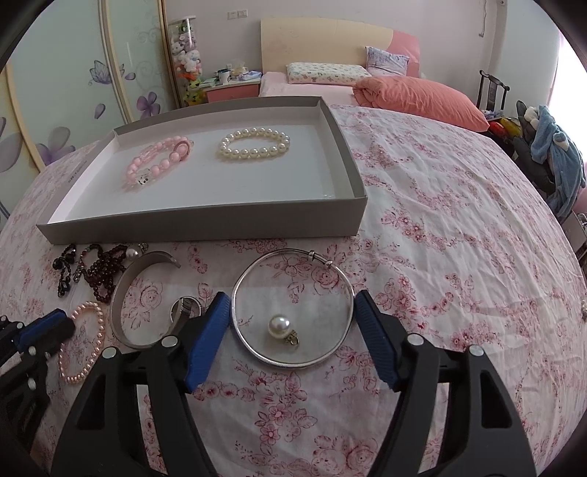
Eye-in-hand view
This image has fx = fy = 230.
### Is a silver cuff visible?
yes

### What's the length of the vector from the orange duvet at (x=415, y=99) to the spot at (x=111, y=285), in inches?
46.8

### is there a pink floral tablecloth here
yes

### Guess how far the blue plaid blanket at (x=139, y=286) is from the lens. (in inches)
not in frame

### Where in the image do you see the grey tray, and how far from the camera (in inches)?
(x=206, y=224), 5.2 inches

